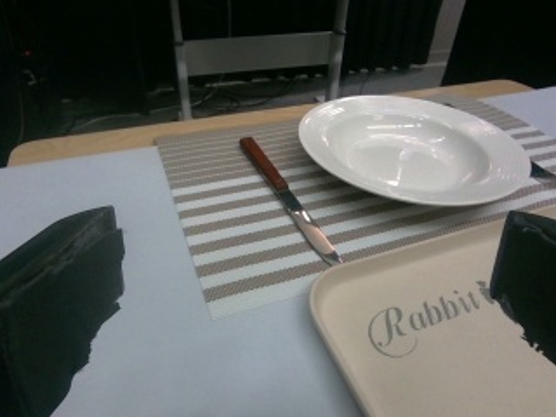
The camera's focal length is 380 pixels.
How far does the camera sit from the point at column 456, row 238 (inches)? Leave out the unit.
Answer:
11.4
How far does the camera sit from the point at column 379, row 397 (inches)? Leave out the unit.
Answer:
7.9
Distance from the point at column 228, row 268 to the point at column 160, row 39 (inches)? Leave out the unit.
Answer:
82.9
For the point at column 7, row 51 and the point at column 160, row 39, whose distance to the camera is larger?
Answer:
point at column 160, row 39
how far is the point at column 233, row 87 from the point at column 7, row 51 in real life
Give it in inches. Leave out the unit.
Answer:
49.1
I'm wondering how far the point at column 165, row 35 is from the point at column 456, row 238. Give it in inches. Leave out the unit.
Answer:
84.2
